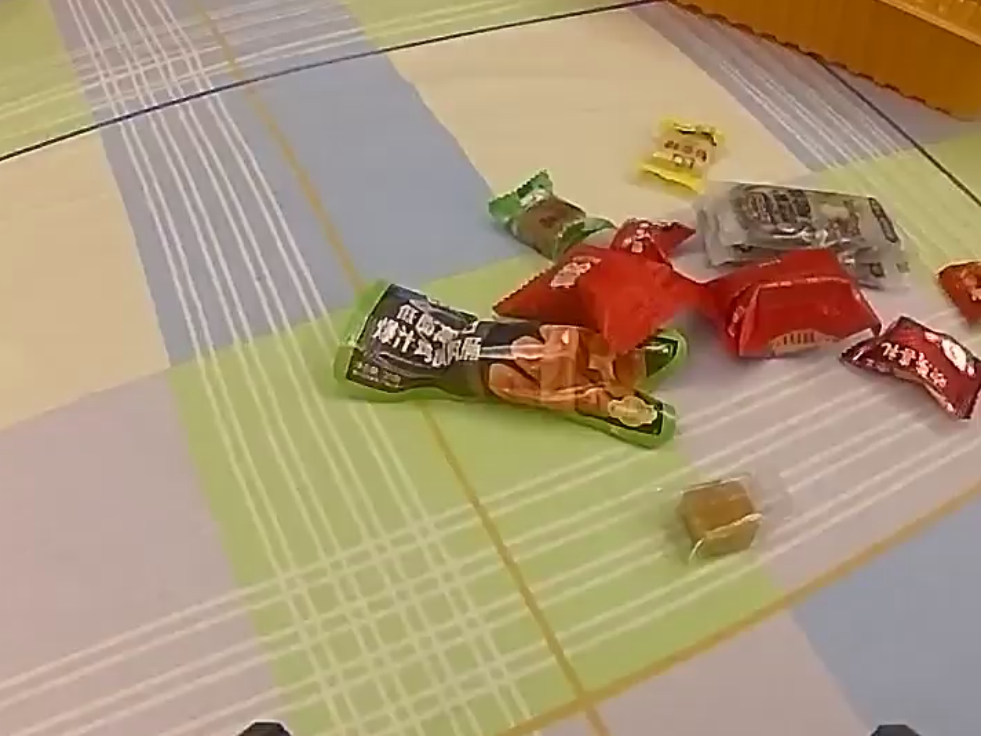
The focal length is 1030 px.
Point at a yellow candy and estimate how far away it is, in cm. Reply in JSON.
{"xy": [681, 152], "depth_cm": 43.2}
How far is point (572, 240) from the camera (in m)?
0.393
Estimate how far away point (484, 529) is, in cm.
31.9
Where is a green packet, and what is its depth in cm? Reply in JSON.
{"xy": [502, 370], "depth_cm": 33.3}
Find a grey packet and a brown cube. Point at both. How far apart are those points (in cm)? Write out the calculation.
Grey packet: at (802, 232), depth: about 39.1 cm
Brown cube: at (722, 517), depth: about 31.9 cm
Difference in the image plane: about 11.8 cm
Depth difference = 39.1 - 31.9 = 7.2 cm
Total distance = sqrt(difference in the image plane^2 + depth difference^2) = sqrt(11.8^2 + 7.2^2) = 13.8 cm
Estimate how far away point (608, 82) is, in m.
0.481
